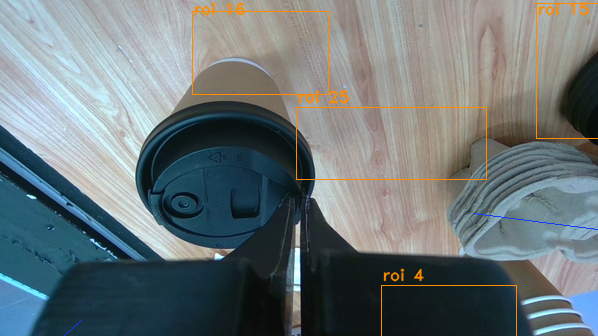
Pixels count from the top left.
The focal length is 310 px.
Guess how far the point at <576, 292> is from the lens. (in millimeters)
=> ~535 mm
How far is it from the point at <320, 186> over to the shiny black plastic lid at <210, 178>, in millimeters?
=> ~177 mm
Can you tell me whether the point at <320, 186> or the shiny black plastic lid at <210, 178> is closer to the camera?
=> the shiny black plastic lid at <210, 178>
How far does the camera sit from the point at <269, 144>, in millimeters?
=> ~138 mm
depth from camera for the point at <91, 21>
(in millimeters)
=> ~187 mm
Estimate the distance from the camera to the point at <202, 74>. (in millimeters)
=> ~196 mm
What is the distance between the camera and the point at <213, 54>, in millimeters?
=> ~208 mm
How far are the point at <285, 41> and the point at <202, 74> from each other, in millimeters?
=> ~60 mm
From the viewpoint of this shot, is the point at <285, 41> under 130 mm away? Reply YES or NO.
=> NO
